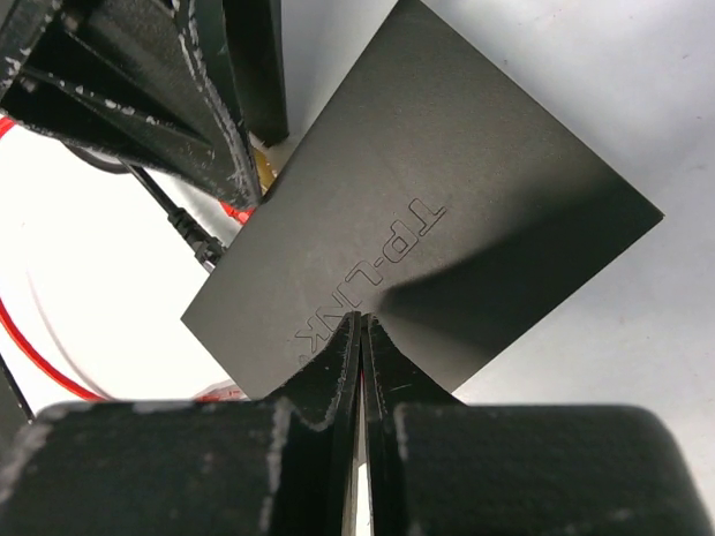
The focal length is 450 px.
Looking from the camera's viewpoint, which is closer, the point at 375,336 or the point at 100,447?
the point at 100,447

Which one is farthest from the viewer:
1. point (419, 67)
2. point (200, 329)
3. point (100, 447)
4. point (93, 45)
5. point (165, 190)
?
point (165, 190)

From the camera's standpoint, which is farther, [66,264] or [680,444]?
[66,264]

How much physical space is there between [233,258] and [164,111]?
69 millimetres

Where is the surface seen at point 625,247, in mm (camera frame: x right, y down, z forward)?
(78, -6, 131)

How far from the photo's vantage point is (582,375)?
0.540 feet

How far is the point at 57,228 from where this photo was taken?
0.906 ft

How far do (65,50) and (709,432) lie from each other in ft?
0.743

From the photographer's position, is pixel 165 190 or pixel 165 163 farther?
pixel 165 190

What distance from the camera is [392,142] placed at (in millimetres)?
153

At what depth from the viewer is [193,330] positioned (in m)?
0.208

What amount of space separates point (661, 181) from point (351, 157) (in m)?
0.100

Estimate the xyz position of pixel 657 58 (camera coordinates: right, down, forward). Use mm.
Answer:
(90, -63, 135)

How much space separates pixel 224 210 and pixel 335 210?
0.195 feet

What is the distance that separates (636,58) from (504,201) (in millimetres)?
59

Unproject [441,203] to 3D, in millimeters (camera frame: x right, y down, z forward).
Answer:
(28, -21, 150)

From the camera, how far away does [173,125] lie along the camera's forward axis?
0.457ft

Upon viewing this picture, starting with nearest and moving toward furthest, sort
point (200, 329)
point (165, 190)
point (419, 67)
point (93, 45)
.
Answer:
point (93, 45) → point (419, 67) → point (200, 329) → point (165, 190)

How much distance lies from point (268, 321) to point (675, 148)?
15.6cm

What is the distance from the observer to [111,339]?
276 millimetres

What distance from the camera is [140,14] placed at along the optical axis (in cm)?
10.9

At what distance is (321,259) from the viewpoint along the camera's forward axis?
174mm

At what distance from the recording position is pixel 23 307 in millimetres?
307
